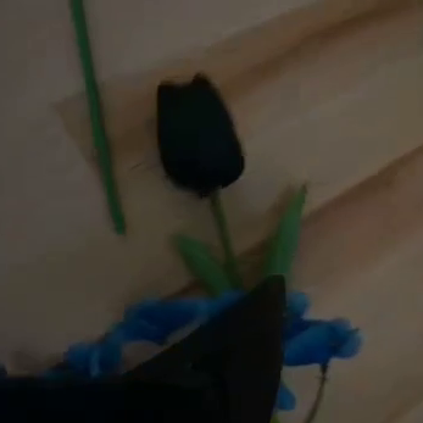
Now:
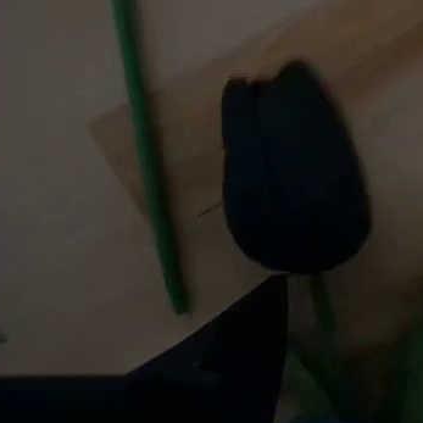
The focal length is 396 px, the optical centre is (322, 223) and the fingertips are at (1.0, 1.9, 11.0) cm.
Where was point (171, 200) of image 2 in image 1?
[111, 158]
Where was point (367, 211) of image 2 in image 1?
[242, 161]
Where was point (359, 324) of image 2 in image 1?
[239, 237]
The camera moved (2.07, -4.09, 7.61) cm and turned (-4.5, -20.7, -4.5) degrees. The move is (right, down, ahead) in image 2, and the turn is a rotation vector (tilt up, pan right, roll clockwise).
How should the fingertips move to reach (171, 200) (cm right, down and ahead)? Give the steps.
In image 1: (111, 158)
Lens distortion: small
With the camera's turn undone = (111, 158) rotated by (4.5, 20.7, 4.5) degrees = (275, 125)
Parallax in x = 275 - 171 = 104 px
Pixels from centre = 275 - 322 = -47 px
Depth = (focal length × move right - pixels from centre × move ahead) / parallax = (396 × 2.07 - (-47) × 7.61) / 104 = (819.72 - (-357.67)) / 104 = 1177.39 / 104 = 11.3 cm
Right of the camera = (x - centre x) × depth / focal length = (171 - 322) × 11.3 / 396 = -4.3 cm
Down from the camera = (y - centre y) × depth / focal length = (200 - 223) × 11.3 / 396 = -0.7 cm
Offset = (right, down, depth) - fingertips = (-4.3, -0.7, 11.3) - (1.0, 1.9, 11.0) = (-5.3, -2.6, 0.3) cm
Between the fingers? no
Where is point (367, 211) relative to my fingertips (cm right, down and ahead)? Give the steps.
In image 1: (242, 161)
Lens distortion: small
With the camera's turn undone = (242, 161) rotated by (4.5, 20.7, 4.5) degrees = (393, 128)
Parallax in y = 128 - 211 = -83 px
Pixels from centre = 128 - 223 = -95 px
Depth = (focal length × move down - pixels from centre × move ahead) / parallax = (396 × (-4.09) - (-95) × 7.61) / (-83) = (-1619.64 - (-722.95)) / (-83) = -896.69 / (-83) = 10.8 cm
Right of the camera = (x - centre x) × depth / focal length = (367 - 322) × 10.8 / 396 = 1.2 cm
Down from the camera = (y - centre y) × depth / focal length = (211 - 223) × 10.8 / 396 = -0.3 cm
Offset = (right, down, depth) - fingertips = (1.2, -0.3, 10.8) - (1.0, 1.9, 11.0) = (0.2, -2.2, -0.2) cm
Between the fingers? no
